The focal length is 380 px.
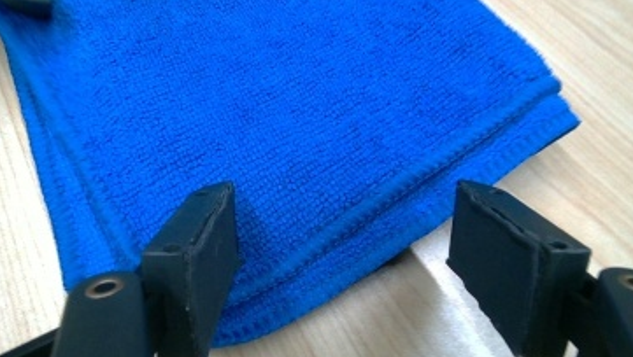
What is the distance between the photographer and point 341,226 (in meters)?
0.104

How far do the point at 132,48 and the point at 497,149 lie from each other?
12.2 cm

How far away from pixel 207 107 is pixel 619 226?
0.141 metres

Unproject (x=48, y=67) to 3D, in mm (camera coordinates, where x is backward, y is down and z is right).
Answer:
(-127, -38, -91)

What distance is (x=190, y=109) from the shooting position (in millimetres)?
119

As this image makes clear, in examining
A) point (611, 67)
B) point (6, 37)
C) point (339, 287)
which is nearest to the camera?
point (339, 287)

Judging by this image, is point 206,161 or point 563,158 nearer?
point 206,161

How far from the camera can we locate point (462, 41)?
12.7cm

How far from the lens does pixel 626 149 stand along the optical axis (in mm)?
143

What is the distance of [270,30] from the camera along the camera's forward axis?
133 mm

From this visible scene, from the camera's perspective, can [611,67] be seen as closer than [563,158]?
No

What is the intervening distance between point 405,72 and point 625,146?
0.091 m

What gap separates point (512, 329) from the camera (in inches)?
2.83

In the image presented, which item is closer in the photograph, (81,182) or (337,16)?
(81,182)

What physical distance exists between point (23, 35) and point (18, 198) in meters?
0.060

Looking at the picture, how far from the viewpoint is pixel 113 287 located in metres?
0.061

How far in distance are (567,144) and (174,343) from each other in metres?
0.146

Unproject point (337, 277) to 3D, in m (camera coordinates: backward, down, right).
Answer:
(-0.103, 0.027, 0.006)

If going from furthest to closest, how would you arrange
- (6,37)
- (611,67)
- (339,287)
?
(611,67) > (6,37) > (339,287)

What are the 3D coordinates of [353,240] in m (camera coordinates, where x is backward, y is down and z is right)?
(-0.106, 0.017, 0.010)

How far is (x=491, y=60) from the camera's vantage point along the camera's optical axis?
12.3 cm

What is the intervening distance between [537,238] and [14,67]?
16.6 cm

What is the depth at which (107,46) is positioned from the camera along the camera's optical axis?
128 millimetres
